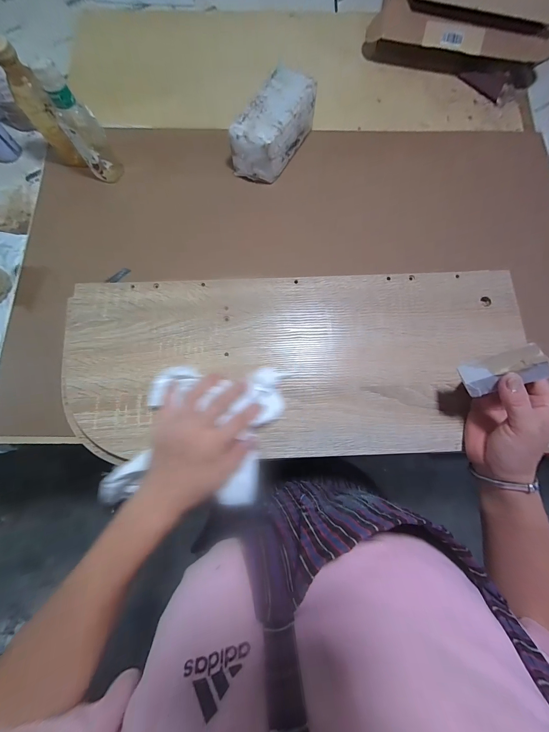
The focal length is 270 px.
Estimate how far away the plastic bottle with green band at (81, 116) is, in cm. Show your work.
Endpoints: (35, 63), (118, 180)
True size ≈ 28.2 cm
Size in pixels = √((118 - 35)² + (180 - 63)²) = 143 px
Distance from the camera = focal length · true size / size in pixels = 270 · 28.2 / 143 = 53.2 cm
